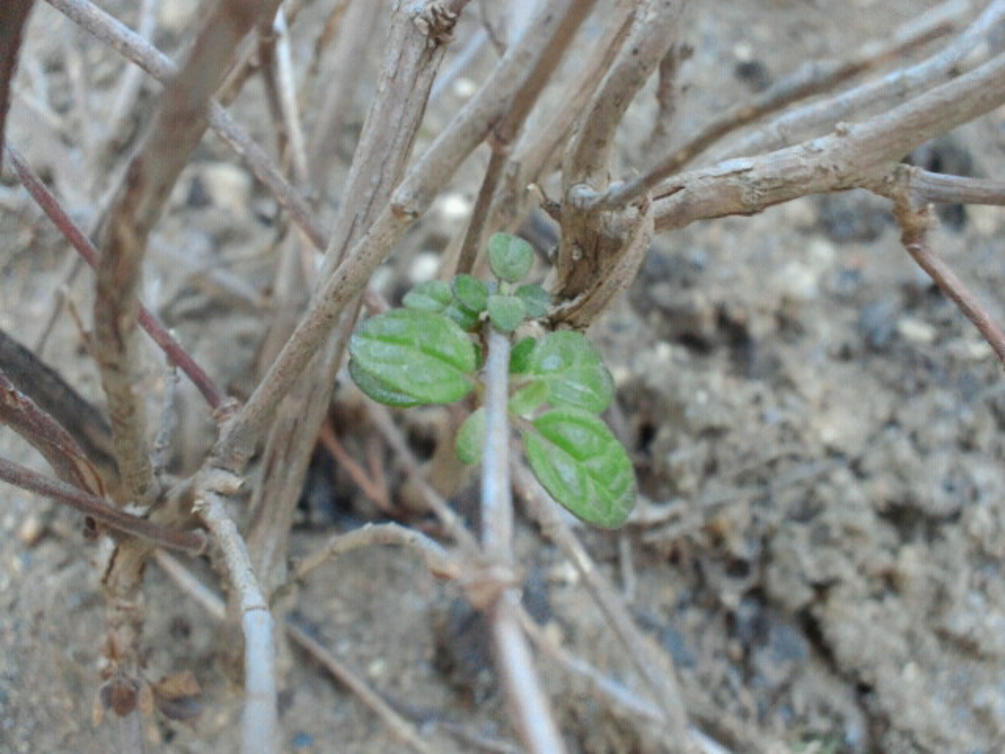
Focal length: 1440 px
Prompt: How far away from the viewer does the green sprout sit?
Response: 5.3 inches.

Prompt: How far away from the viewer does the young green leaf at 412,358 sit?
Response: 5.3 inches.

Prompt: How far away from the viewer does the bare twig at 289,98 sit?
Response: 7.7 inches.

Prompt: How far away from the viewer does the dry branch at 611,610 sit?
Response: 5.2 inches.

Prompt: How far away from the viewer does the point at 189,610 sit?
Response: 7.6 inches.

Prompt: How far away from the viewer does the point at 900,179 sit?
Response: 5.4 inches.

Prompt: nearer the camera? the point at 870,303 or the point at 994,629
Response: The point at 994,629.

